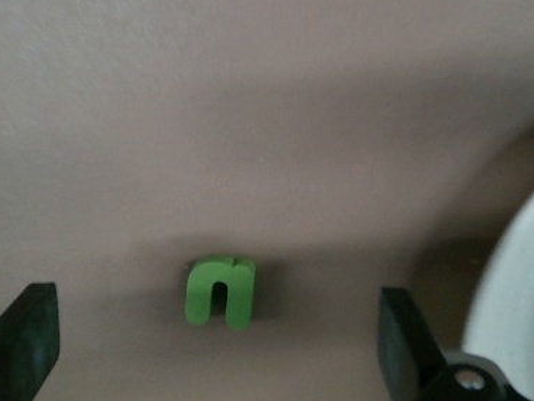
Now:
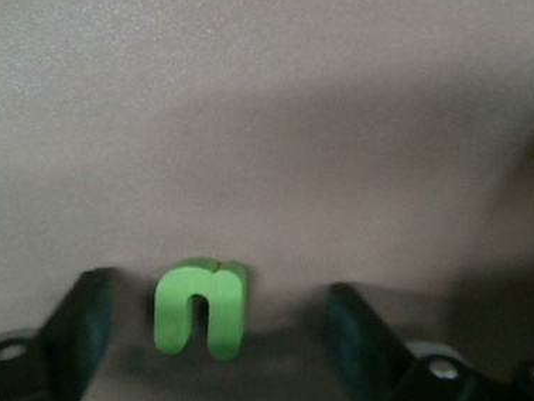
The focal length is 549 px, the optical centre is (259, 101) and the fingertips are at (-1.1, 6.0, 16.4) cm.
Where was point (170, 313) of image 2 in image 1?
[198, 295]
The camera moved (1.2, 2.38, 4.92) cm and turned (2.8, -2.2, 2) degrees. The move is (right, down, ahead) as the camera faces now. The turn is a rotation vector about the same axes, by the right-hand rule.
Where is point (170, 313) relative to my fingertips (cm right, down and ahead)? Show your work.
Match in image 1: (198, 295)
Lens distortion: small
Corrected for the turn = (198, 295) rotated by (-2.8, 2.2, -2) degrees = (226, 327)
Disparity in x = 226 − 170 = 56 px
Pixels from centre = 226 − 259 = -33 px
Depth = (focal length × move right − pixels from centre × move ahead) ÷ disparity = (549 × 1.2 − (-33) × 4.92) ÷ 56 = (658.8 − (-162.36)) ÷ 56 = 821.16 ÷ 56 = 14.7 cm
Right of the camera = (x − centre x) × depth ÷ focal length = (170 − 259) × 14.7 ÷ 549 = -2.4 cm
Down from the camera = (y − centre y) × depth ÷ focal length = (313 − 101) × 14.7 ÷ 549 = 5.7 cm
From the fingertips = (right, down, depth) − fingertips = (-2.4, 5.7, 14.7) − (-1.1, 6.0, 16.4) = (-1.3, -0.3, -1.7) cm
If I closed now, would that point be between the fingertips? yes
